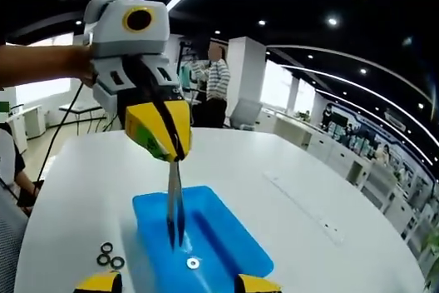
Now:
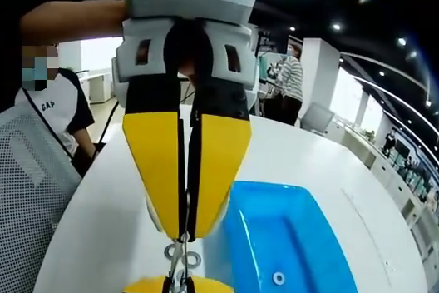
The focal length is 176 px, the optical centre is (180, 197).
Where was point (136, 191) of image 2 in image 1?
[69, 219]
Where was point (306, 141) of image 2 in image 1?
[226, 139]
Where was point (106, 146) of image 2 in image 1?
[43, 185]
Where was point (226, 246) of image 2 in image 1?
[142, 247]
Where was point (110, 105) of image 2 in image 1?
[47, 138]
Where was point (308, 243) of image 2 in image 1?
[217, 229]
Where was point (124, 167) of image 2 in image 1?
[58, 201]
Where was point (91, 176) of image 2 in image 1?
[35, 214]
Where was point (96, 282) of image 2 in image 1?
out of view
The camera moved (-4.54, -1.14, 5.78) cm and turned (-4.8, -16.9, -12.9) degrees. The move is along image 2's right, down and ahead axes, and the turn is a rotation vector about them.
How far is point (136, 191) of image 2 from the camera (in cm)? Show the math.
Same point in image 1: (69, 219)
Lens distortion: too large to triangulate
Depth by eye ≈ 23.8 cm
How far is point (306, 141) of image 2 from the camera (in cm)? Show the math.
Same point in image 1: (226, 139)
Lens distortion: too large to triangulate
Depth by eye ≈ 51.7 cm
